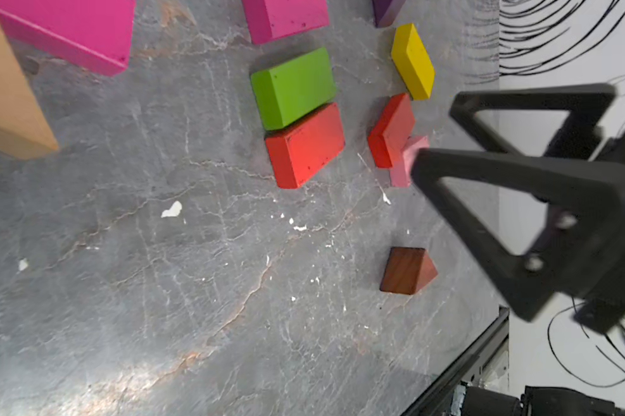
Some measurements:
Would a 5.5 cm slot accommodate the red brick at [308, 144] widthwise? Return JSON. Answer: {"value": true}
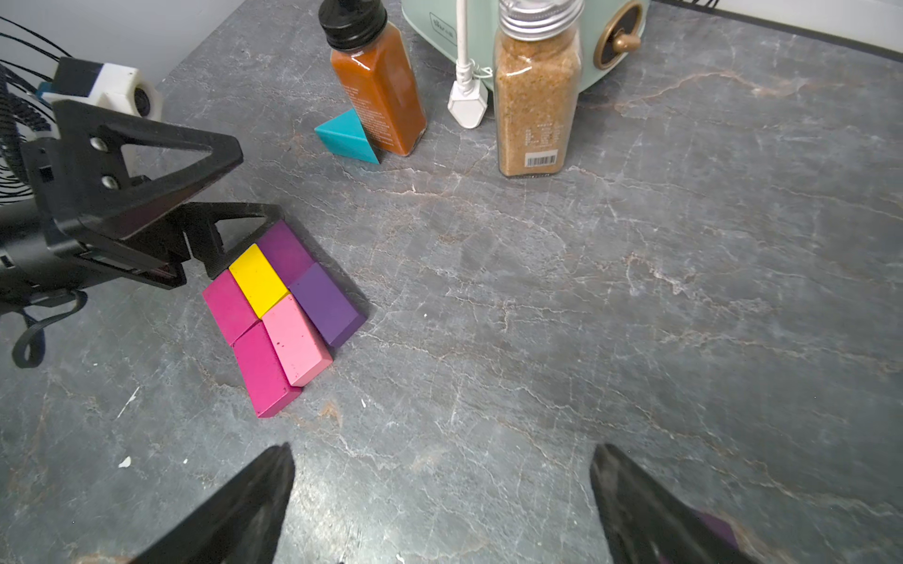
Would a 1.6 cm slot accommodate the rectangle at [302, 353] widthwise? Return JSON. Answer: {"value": false}
